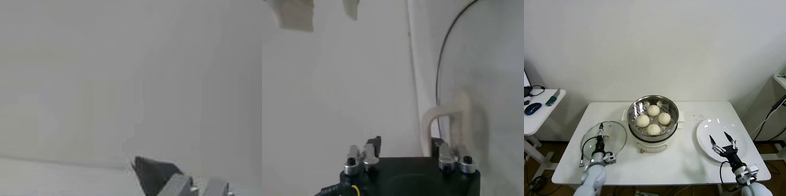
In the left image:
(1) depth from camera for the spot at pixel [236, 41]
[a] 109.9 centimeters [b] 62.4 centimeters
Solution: b
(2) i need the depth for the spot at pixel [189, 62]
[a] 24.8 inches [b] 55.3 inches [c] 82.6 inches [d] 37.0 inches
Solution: a
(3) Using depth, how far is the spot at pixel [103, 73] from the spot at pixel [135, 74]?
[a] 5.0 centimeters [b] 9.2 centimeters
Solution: a
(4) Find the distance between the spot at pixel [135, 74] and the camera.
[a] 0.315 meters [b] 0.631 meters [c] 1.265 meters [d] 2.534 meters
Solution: b
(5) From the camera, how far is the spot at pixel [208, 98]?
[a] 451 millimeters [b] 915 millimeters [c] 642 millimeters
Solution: c
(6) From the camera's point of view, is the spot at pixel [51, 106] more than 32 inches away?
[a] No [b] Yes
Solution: a
